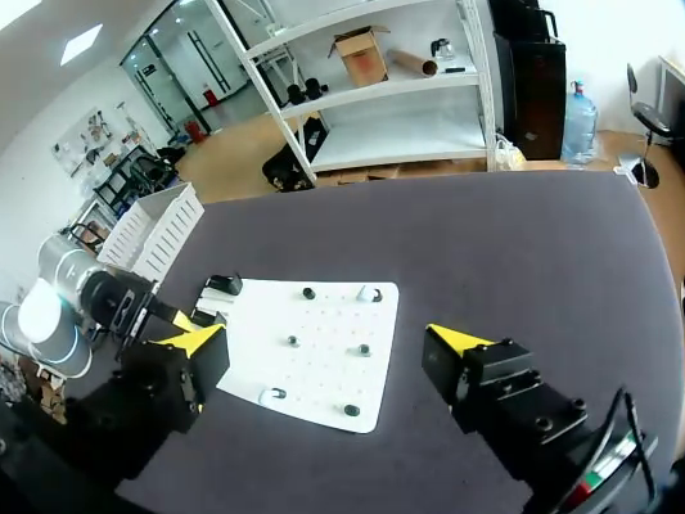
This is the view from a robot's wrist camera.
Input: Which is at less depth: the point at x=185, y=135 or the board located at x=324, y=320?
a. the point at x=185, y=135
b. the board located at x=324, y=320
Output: b. the board located at x=324, y=320
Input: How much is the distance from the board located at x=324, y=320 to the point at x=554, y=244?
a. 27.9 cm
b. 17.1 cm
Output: a. 27.9 cm
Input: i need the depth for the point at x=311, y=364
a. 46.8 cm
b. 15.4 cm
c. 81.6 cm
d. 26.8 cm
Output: d. 26.8 cm
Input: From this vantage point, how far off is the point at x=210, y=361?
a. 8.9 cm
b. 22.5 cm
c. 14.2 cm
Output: a. 8.9 cm
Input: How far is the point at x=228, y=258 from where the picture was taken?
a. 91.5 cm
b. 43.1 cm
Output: b. 43.1 cm
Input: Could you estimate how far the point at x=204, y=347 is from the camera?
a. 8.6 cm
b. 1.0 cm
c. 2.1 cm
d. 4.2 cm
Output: a. 8.6 cm
